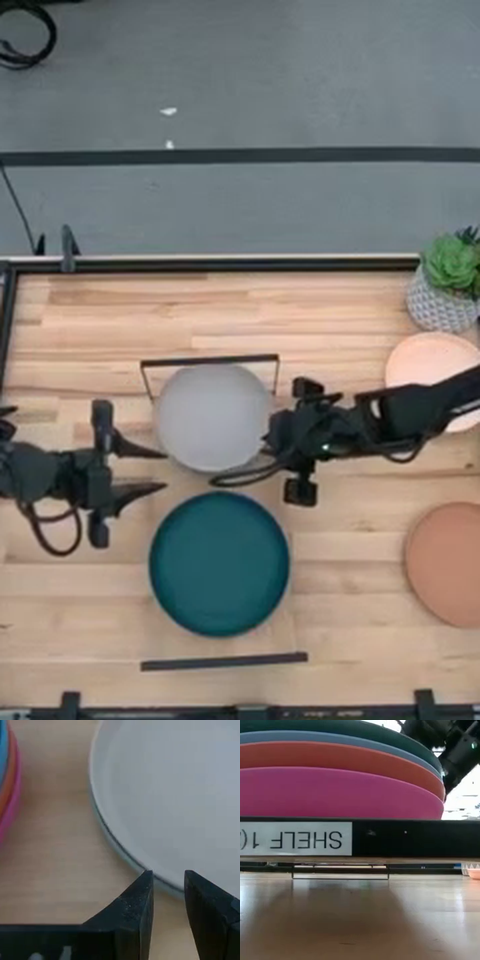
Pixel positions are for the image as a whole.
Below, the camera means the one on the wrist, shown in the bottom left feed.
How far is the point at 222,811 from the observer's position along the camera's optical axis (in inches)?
6.32

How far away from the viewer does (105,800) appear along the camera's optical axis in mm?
158

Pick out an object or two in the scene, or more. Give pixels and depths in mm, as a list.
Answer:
- grey plate (225, 799): 164 mm

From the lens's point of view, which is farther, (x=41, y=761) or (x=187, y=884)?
(x=41, y=761)

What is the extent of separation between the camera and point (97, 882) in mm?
140

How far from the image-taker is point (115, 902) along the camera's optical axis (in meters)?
0.073

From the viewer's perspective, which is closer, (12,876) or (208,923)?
(208,923)

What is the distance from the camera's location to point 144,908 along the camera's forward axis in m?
0.069

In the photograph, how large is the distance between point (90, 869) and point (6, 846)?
56 mm

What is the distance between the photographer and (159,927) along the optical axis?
129 millimetres

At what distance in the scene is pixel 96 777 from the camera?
16.3 cm

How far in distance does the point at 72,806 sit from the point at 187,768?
0.319 ft

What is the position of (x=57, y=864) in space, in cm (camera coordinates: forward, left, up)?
(14.6, 3.9, -1.6)

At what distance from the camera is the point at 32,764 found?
0.604ft

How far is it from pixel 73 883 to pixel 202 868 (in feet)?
0.278

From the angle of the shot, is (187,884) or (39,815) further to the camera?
(39,815)

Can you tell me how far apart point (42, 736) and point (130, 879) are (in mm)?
149

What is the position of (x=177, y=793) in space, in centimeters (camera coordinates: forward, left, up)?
(16.7, -4.5, 3.6)
